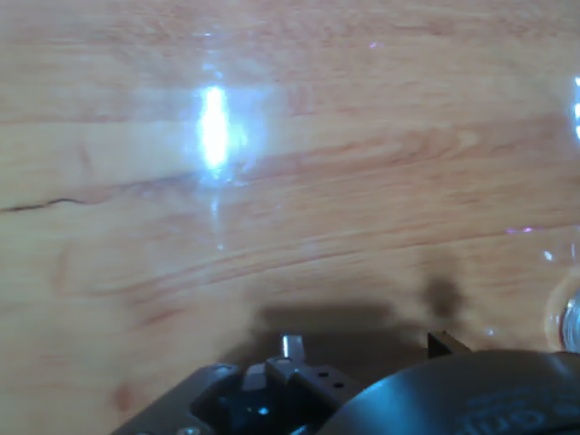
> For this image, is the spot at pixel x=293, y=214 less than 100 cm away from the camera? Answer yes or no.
yes
